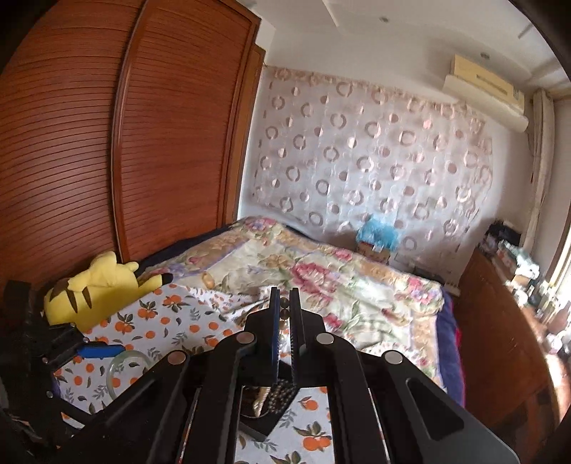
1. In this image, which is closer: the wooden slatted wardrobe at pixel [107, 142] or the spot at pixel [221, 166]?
The wooden slatted wardrobe at pixel [107, 142]
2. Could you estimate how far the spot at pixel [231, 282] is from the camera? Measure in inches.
38.1 in
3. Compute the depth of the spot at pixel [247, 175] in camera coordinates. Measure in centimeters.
231.4 cm
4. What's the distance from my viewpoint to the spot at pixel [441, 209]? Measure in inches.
61.4 in
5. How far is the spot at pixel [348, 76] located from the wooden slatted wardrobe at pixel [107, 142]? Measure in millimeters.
1949 mm
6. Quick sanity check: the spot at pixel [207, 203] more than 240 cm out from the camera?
No
